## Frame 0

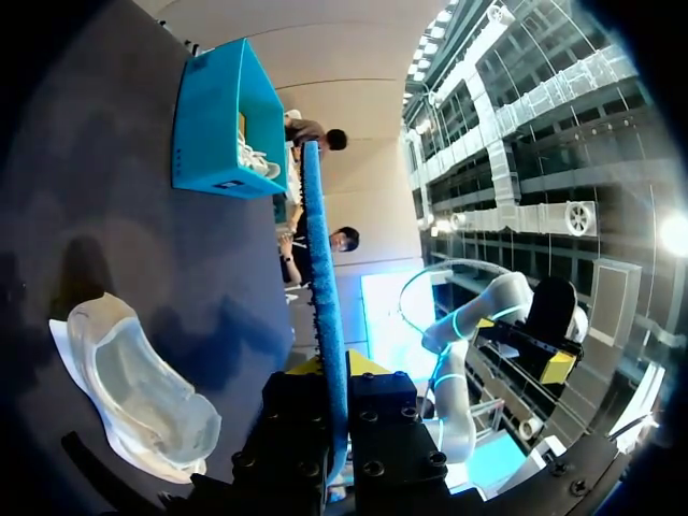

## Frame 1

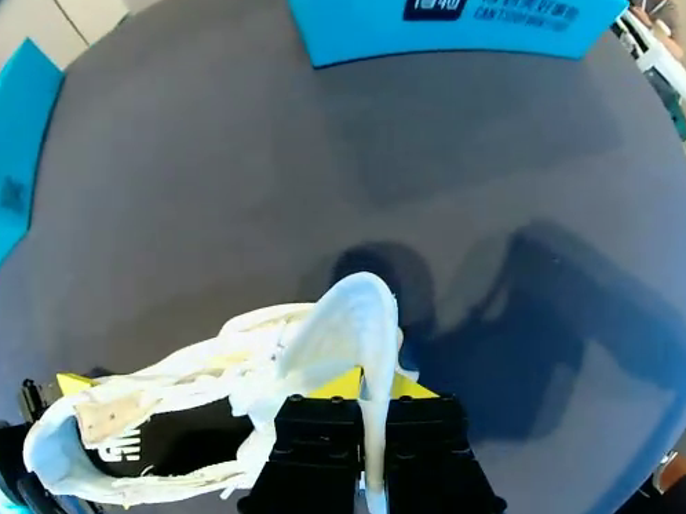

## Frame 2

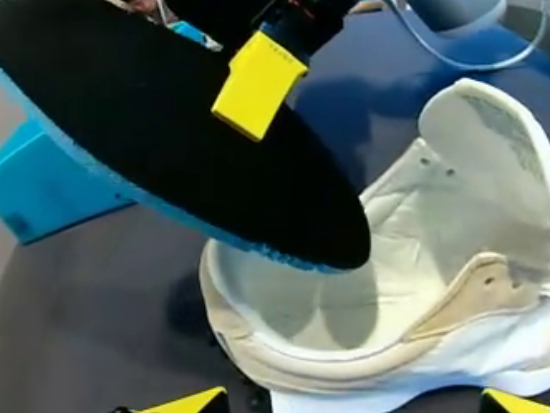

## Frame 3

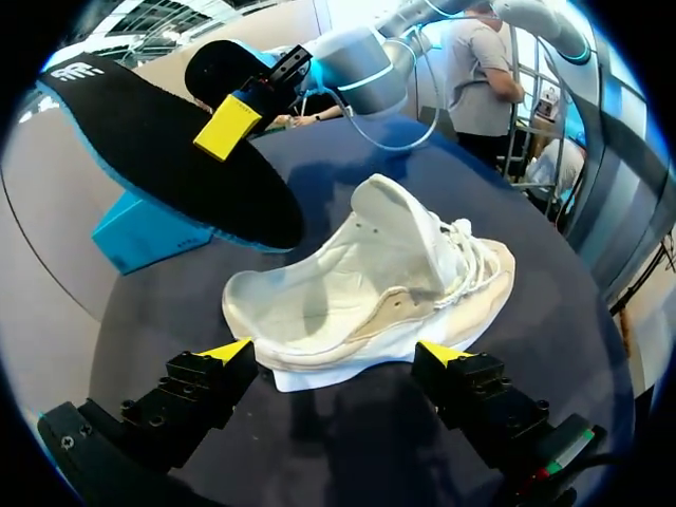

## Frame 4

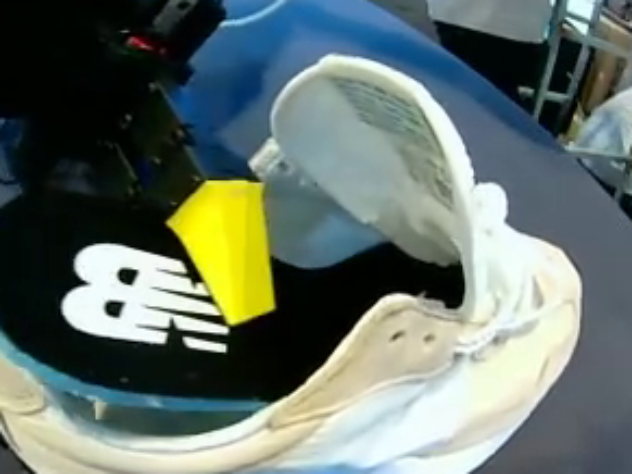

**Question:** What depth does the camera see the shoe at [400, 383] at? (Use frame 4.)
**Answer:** 0.13 m from the camera.

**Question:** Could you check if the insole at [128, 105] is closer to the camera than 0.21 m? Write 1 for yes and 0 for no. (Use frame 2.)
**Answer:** 1

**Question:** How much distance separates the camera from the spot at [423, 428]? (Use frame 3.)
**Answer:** Close to 0.15 m.

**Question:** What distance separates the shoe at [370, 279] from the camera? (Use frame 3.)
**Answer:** Its depth is about 0.21 m.

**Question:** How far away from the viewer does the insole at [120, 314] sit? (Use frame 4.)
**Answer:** Approximately 0.10 m.

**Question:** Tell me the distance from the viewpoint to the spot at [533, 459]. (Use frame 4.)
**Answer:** Looks like 0.21 m.

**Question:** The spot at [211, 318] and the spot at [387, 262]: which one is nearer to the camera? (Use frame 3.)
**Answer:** The spot at [387, 262], it seems.

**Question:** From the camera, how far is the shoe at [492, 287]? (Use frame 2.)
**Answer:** Roughly 0.11 m.

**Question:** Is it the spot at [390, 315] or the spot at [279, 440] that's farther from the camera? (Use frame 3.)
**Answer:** I think the spot at [279, 440].

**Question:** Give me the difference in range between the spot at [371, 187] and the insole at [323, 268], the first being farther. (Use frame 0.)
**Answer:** About 2.31 m further away.

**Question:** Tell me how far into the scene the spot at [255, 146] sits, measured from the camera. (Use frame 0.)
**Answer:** About 0.62 m.

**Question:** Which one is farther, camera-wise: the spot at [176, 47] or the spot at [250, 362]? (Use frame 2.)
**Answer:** It would be the spot at [250, 362].

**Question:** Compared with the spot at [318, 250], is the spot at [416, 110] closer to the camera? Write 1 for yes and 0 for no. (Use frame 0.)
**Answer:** 0

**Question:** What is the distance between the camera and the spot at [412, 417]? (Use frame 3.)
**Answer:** The depth is 0.16 m.

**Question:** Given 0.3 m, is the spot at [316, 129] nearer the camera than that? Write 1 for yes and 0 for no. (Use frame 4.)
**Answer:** 1

